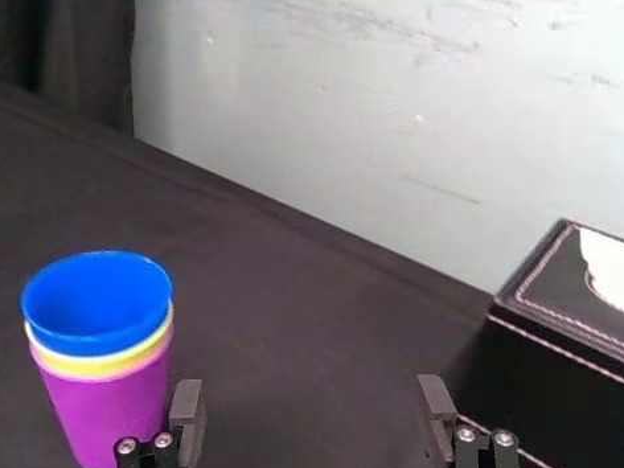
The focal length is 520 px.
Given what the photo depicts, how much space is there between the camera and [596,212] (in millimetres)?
604

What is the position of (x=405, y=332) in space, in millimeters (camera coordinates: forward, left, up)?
(384, -67, -71)

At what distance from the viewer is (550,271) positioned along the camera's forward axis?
0.974 feet

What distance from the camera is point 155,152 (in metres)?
0.610

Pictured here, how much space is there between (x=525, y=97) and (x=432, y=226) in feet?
0.693

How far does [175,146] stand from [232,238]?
61.6cm

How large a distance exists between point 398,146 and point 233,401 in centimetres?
49.8

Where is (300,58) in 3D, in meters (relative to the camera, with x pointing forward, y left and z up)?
(0.771, 0.017, 0.260)

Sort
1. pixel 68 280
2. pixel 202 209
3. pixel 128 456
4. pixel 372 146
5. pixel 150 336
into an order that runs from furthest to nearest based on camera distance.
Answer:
pixel 372 146 → pixel 202 209 → pixel 68 280 → pixel 150 336 → pixel 128 456

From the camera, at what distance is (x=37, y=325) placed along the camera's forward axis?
203 mm

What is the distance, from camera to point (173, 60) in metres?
0.931

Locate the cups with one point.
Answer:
(110, 413)

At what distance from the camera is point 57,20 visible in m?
0.802

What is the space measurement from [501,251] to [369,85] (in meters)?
0.283

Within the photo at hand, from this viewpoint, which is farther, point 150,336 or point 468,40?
point 468,40

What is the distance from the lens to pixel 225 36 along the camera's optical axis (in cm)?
84.2

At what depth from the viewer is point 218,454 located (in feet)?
0.918

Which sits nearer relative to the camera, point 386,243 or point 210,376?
point 210,376
